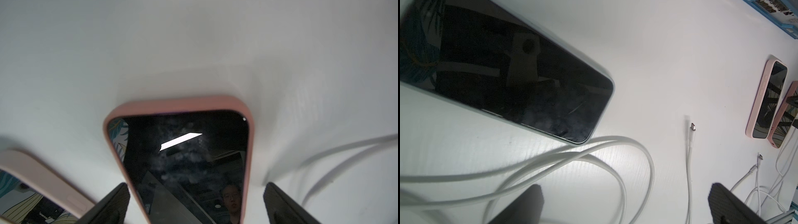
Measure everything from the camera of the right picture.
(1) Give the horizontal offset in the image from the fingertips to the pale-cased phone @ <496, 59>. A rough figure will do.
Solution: 10 cm left
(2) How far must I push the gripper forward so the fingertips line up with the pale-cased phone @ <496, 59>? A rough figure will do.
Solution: 6 cm
